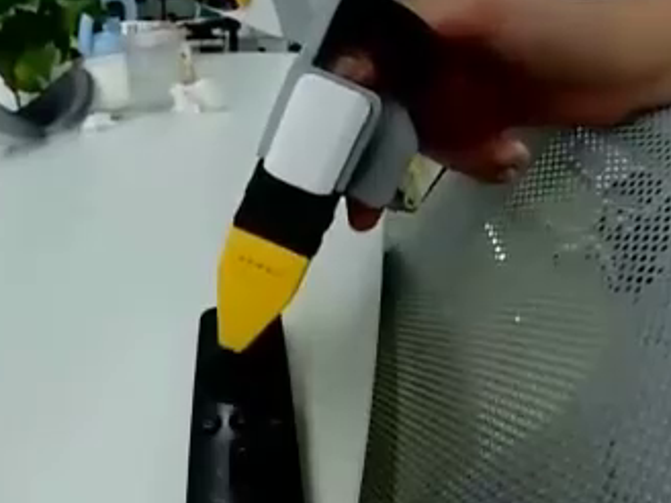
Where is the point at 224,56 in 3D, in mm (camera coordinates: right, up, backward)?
(-321, 646, -1267)

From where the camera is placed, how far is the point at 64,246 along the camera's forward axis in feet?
0.830

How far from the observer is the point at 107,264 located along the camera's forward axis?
0.778 feet

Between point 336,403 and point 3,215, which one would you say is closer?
point 336,403

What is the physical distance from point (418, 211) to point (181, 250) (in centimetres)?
15.1

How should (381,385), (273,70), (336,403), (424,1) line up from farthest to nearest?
(273,70) → (381,385) → (336,403) → (424,1)

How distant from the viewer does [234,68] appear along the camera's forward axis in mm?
974

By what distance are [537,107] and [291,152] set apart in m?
0.087

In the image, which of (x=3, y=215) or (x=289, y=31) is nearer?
(x=289, y=31)

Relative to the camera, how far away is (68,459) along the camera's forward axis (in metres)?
0.126

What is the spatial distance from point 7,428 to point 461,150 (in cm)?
20.8

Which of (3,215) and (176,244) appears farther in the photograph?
(3,215)

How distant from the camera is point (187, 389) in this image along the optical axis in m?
0.164

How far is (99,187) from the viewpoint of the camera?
337 mm

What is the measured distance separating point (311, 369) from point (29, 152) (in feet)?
1.607

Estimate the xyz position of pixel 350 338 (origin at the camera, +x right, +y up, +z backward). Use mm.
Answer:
(8, -41, -205)

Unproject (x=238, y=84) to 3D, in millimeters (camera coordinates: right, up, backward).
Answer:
(-166, 321, -762)

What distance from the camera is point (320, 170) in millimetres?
115

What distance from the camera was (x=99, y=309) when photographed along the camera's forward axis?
201 millimetres

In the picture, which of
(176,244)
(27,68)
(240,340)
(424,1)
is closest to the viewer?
(424,1)

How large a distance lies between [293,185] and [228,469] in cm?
8.7

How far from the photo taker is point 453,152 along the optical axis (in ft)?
0.479

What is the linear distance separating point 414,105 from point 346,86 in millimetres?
30
